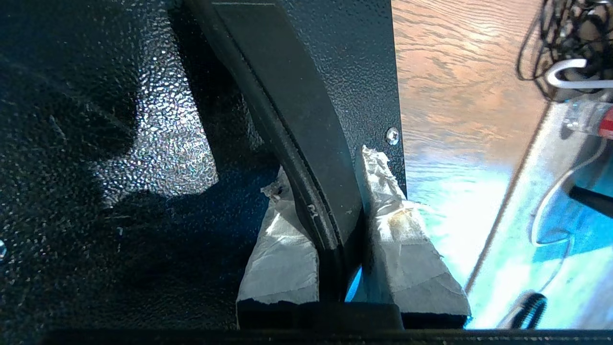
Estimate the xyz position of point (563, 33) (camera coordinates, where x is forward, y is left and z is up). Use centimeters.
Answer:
(54.6, -45.7, 25.1)

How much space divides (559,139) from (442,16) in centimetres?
46.5

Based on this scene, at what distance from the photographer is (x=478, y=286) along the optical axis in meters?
0.72

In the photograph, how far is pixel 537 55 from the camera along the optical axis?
538mm

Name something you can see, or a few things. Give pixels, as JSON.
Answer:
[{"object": "flat dark case", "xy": [110, 157]}]

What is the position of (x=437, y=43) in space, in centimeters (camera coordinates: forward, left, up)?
(42.9, -18.2, 18.2)

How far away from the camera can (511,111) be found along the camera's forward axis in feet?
1.83

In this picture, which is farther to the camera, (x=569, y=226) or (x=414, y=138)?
(x=569, y=226)

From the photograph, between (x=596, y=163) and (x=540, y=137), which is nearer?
(x=540, y=137)

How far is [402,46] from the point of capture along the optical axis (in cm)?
40.3

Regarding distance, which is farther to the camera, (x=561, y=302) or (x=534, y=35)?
(x=561, y=302)

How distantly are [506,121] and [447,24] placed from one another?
246 mm

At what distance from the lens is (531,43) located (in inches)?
20.49

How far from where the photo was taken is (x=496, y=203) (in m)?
0.63

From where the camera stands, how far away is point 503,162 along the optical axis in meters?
0.60

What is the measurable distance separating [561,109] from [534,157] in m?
0.11

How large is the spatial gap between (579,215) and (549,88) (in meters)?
0.51

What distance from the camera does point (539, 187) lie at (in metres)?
0.70
